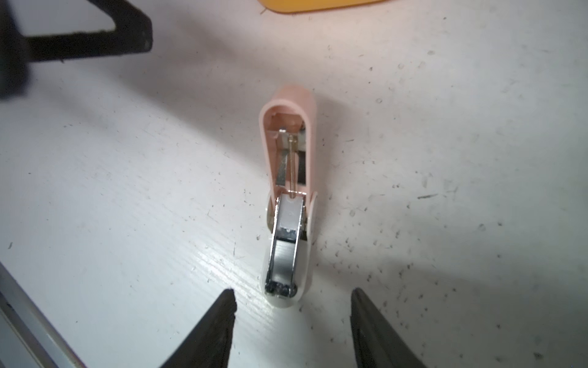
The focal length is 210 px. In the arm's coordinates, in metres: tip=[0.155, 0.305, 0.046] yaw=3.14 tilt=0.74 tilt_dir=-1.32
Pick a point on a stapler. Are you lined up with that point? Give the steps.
Stapler: at (288, 207)
Going straight down, the gripper lands at: (301, 285)
Error right in the image ≈ -0.005 m
Error up in the image ≈ 0.041 m
Image right, in the arm's axes = (cos(yaw), sin(yaw)) = (cos(3.14), sin(3.14)) = (-1.000, 0.002)
Image up, in the arm's axes = (-sin(yaw), cos(yaw)) = (-0.002, -1.000)
Move = error right × image right + error up × image up = -0.005 × (-1.000, 0.002) + 0.041 × (-0.002, -1.000) = (0.005, -0.041) m
Goal = tip + move = (0.155, 0.305) + (0.005, -0.041) = (0.160, 0.264) m
Length of the move = √(0.005² + (-0.041)²) = 0.041 m
Lined up (within 0.02 m)? 0.041 ≥ 0.02, so no
